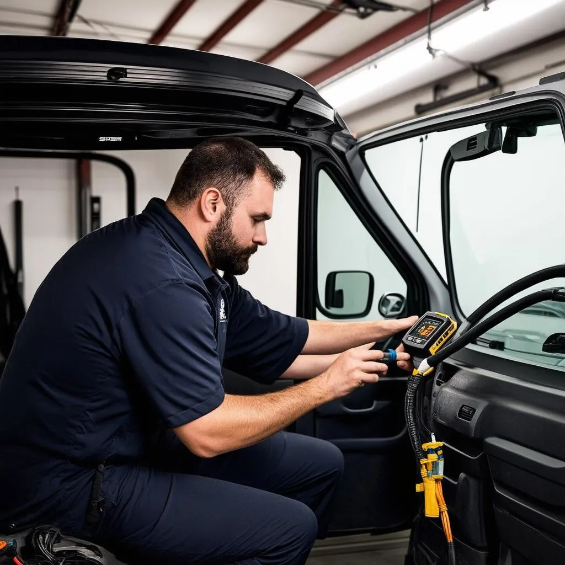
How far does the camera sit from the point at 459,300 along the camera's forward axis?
2236 mm

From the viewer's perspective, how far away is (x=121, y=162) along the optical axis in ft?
12.1

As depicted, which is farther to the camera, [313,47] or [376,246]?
[313,47]

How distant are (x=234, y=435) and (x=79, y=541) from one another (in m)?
0.43

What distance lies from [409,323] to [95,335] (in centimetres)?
99

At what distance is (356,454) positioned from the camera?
91.0 inches

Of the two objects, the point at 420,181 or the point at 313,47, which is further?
the point at 313,47

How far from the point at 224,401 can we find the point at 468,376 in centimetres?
64

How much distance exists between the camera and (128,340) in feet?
4.99

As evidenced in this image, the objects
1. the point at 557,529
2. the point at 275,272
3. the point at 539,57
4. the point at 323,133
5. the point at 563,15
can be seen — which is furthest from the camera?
the point at 539,57

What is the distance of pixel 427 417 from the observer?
1844mm

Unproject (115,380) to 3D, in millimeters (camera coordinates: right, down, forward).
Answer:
(-402, 237, 1578)

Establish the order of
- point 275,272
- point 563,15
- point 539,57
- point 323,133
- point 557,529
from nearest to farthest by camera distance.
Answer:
point 557,529, point 323,133, point 275,272, point 563,15, point 539,57

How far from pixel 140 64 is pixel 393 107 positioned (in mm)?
6486

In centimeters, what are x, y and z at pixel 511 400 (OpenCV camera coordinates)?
(53, 27, 152)

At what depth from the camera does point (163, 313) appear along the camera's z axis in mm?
1515

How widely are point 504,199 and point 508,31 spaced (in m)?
3.46

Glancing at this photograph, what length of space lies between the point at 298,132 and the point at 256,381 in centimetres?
85

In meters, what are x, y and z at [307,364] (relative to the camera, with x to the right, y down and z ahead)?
(0.08, 0.28, 2.22)

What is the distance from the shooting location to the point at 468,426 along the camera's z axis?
1.62 meters

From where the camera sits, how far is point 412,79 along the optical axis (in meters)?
6.77

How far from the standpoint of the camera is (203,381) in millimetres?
1528

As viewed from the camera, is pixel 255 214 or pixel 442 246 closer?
pixel 255 214
